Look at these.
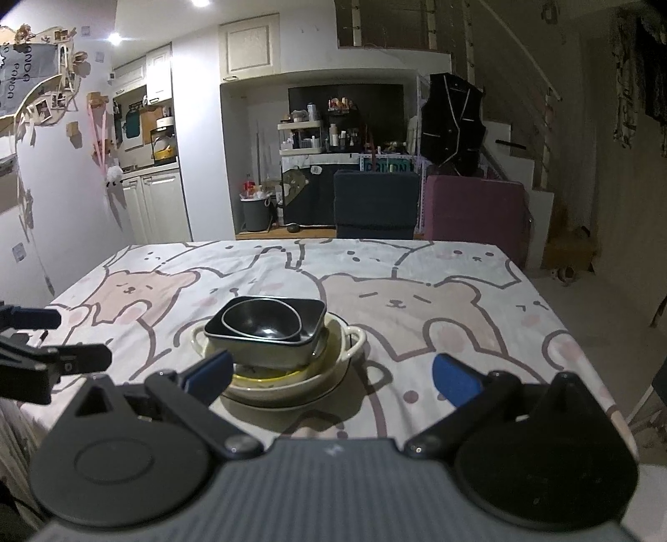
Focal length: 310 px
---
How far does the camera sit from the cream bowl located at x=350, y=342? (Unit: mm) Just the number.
395

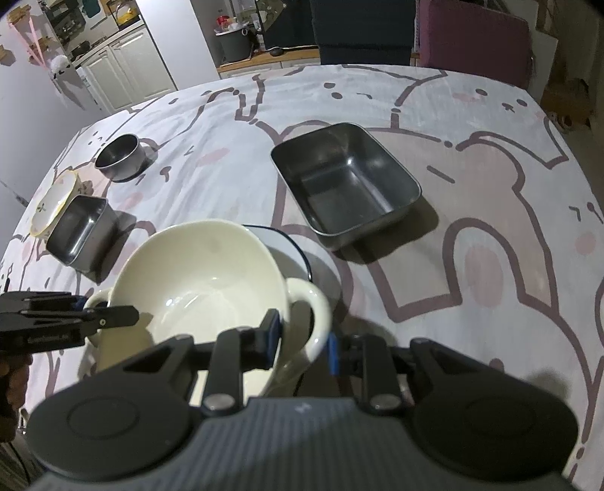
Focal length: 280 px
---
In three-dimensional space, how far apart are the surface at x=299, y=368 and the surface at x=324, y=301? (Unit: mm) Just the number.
35

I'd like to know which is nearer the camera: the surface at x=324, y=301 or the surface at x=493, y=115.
surface at x=324, y=301

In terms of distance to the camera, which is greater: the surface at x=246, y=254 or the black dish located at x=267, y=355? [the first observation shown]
surface at x=246, y=254

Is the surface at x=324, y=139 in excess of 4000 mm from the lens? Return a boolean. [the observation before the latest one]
False

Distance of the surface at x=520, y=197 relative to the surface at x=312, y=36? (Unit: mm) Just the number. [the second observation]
1969

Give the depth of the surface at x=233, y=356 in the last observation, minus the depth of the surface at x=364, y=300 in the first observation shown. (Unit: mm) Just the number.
-498

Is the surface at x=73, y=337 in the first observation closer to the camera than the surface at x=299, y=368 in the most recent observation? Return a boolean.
False

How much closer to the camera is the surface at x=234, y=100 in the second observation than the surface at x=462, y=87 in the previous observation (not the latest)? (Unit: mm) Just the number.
1275

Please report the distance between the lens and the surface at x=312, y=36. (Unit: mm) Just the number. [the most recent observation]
1521

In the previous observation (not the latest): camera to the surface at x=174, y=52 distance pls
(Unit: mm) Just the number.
1719

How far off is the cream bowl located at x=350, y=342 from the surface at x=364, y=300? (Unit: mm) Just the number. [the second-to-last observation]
188

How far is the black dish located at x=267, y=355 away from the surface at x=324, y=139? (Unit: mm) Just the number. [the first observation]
2220

